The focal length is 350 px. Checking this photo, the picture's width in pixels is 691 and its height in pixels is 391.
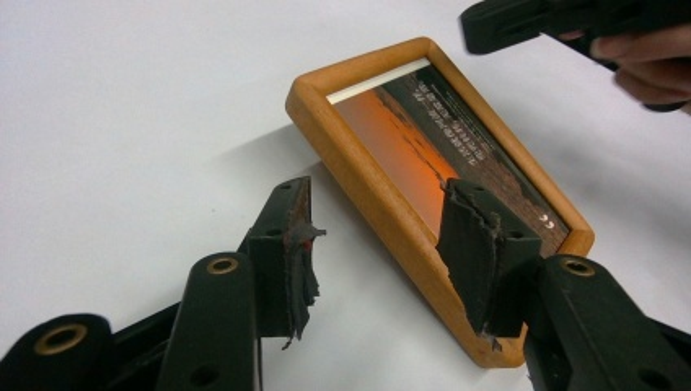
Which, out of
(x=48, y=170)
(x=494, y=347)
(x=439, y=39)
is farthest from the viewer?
(x=439, y=39)

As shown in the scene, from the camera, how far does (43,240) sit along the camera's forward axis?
0.520ft

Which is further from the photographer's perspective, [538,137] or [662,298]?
[538,137]

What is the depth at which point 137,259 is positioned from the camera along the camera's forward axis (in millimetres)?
163

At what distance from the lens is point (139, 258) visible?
163 mm

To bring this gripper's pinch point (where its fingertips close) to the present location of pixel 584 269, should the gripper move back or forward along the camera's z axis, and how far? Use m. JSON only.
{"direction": "back", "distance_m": 0.043}

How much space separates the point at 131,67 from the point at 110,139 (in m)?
0.073

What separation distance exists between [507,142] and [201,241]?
0.615 feet

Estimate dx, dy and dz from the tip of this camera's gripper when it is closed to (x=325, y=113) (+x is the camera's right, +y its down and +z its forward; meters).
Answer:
(-0.020, -0.046, 0.058)

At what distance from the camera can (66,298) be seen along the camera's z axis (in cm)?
14.6

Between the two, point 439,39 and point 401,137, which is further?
point 439,39

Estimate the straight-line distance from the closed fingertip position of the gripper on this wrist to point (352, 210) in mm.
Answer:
97

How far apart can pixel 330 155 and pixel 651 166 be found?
1.042 ft

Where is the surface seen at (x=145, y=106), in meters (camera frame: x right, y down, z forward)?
(-0.126, -0.056, 0.224)

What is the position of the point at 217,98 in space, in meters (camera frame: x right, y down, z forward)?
(-0.087, -0.067, 0.243)

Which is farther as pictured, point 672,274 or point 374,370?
point 672,274

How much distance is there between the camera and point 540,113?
0.331 metres

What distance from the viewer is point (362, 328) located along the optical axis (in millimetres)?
167

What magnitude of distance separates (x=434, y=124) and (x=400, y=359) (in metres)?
0.128

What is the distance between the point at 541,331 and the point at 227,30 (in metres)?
0.317

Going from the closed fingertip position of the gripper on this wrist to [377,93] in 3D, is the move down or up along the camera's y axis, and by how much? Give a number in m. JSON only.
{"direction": "up", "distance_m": 0.064}

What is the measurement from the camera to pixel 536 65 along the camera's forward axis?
39.7cm

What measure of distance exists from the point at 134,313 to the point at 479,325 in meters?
0.139

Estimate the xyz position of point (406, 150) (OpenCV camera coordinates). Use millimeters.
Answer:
(34, -24, 189)

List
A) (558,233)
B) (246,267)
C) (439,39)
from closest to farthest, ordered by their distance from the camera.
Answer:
(246,267) → (558,233) → (439,39)

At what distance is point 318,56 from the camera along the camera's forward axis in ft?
0.999

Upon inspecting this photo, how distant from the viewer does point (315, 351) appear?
0.510 ft
